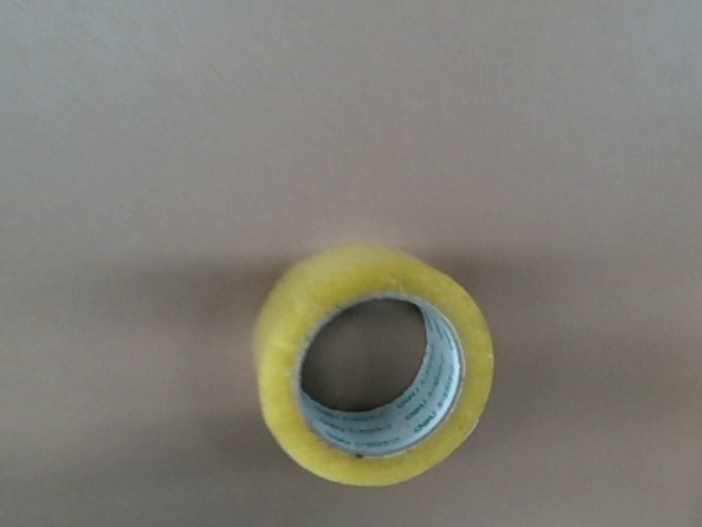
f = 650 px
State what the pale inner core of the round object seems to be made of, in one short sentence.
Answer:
It seems to be made of cardboard.
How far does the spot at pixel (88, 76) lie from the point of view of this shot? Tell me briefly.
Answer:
Estimated at 11.2 inches.
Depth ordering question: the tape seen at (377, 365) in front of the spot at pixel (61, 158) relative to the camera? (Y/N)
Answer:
N
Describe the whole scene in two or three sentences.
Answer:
A single roll of yellowish packing tape sits on a plain brownish-grey surface. Its hollow core is pale inside, with green printing on it. Soft shadows fall on the surface to either side of the roll.
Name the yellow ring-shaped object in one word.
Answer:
Tape
